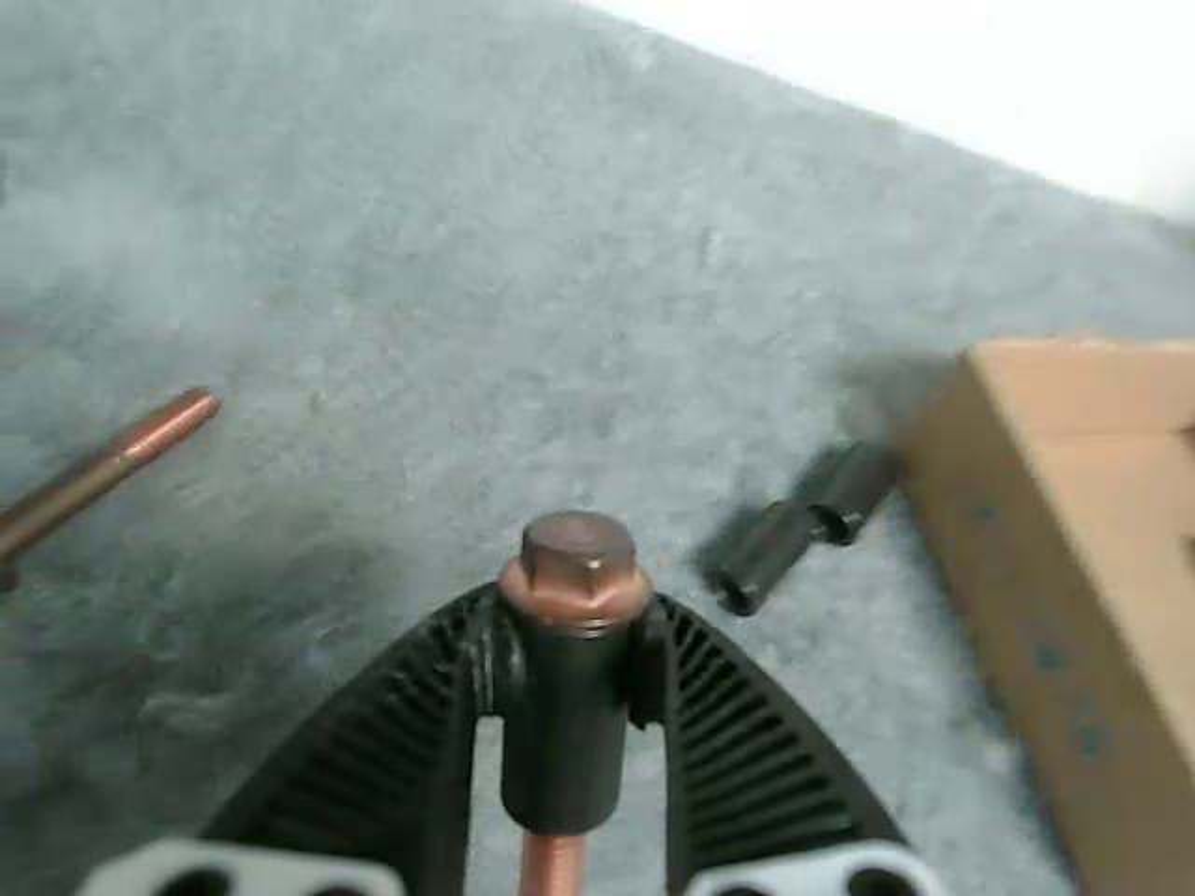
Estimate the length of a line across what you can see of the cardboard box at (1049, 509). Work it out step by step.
Real size: about 13.9 cm
Endpoints: (1049, 342), (1049, 805)
Apparent size = 805 - 342 = 463 px
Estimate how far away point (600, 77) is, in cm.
40.1
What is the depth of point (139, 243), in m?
0.27
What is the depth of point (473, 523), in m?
0.24
